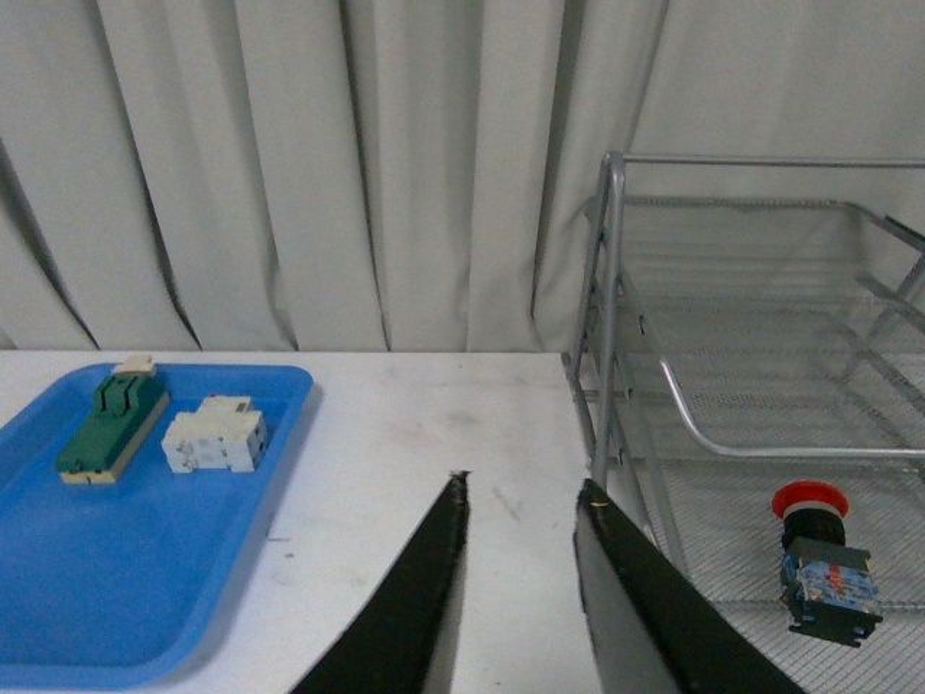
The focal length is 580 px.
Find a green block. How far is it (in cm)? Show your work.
Location: (110, 428)
Edges: (77, 483), (152, 364)
Apparent size = sqrt((152 - 77)^2 + (483 - 364)^2) = 141 px
True size ≈ 12.6 cm
Distance = focal length * true size / apparent size = 580 * 12.6 / 141 = 51.8 cm
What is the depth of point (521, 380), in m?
0.633
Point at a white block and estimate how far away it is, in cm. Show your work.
Location: (211, 435)
Edges: (165, 435), (266, 433)
Apparent size = sqrt((266 - 165)^2 + (435 - 433)^2) = 101 px
True size ≈ 8.4 cm
Distance = focal length * true size / apparent size = 580 * 8.4 / 101 = 48.2 cm
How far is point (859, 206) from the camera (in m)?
0.543
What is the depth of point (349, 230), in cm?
57.6
